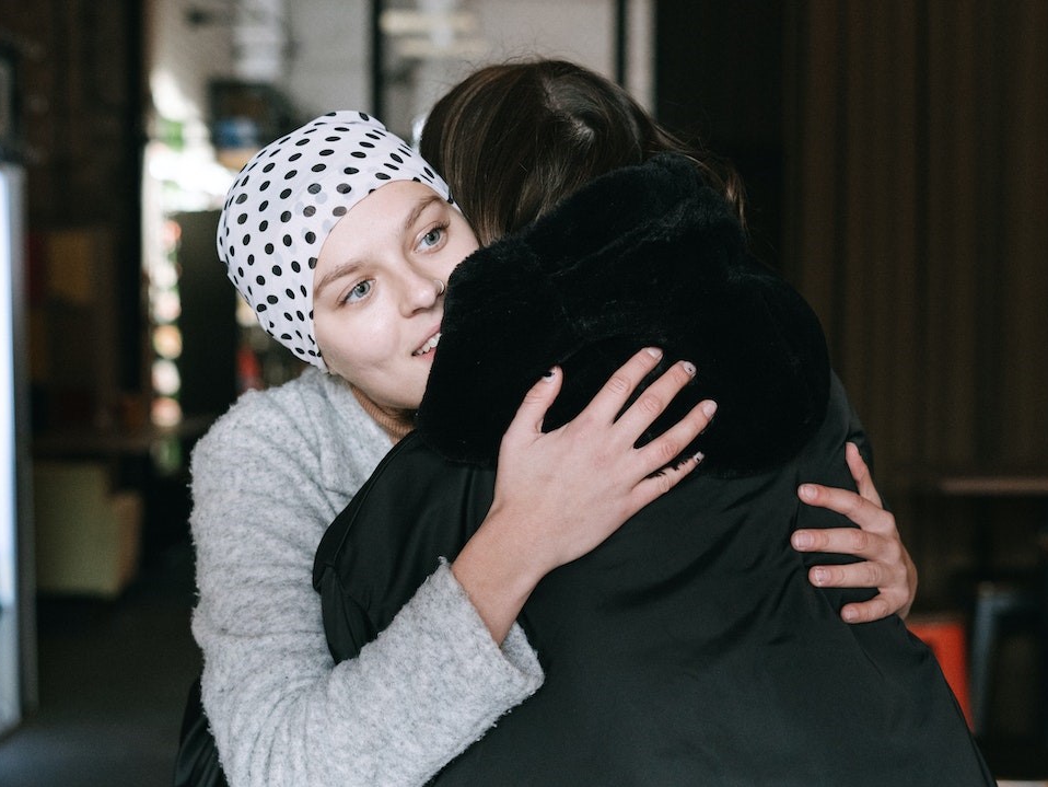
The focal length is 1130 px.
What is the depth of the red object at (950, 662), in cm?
227.5
